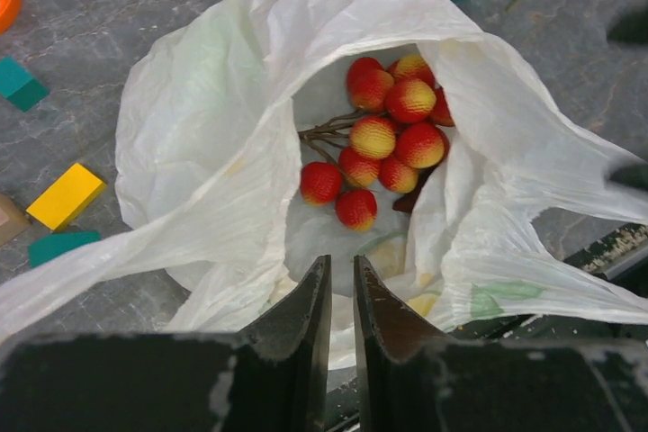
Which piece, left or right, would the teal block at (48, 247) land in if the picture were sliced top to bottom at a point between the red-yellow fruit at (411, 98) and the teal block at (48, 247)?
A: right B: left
B

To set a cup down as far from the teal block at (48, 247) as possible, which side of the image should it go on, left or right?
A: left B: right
B

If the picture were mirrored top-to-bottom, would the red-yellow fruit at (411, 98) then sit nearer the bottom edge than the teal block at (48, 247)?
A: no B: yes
B

